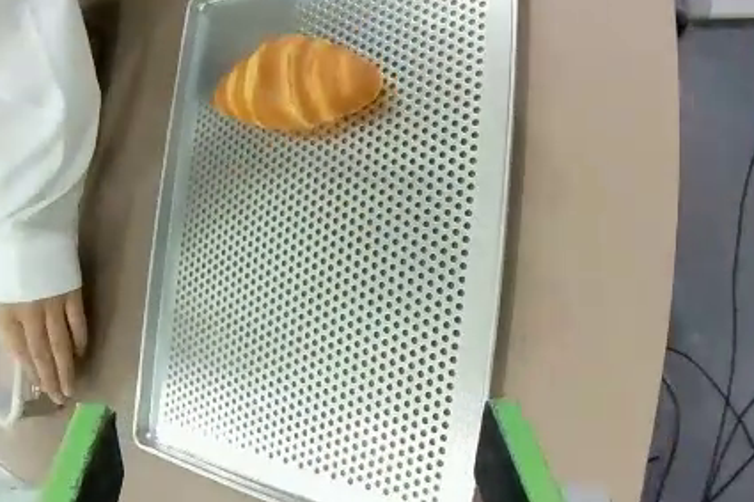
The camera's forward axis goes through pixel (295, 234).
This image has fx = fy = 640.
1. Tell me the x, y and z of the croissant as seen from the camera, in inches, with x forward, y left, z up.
(16.7, -0.1, 3.9)
